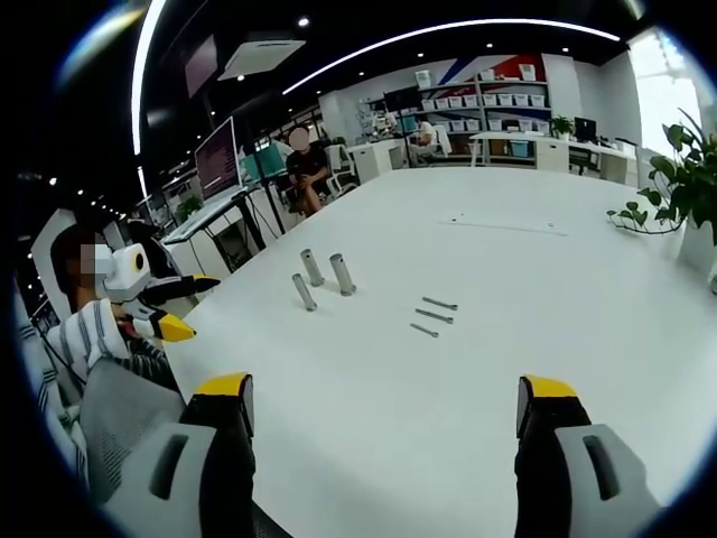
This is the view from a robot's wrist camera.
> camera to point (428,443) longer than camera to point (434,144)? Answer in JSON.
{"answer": false}
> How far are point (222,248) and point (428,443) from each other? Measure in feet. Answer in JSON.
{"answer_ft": 7.6}
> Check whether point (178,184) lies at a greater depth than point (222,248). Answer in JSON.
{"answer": true}
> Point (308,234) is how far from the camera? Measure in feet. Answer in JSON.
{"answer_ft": 2.1}
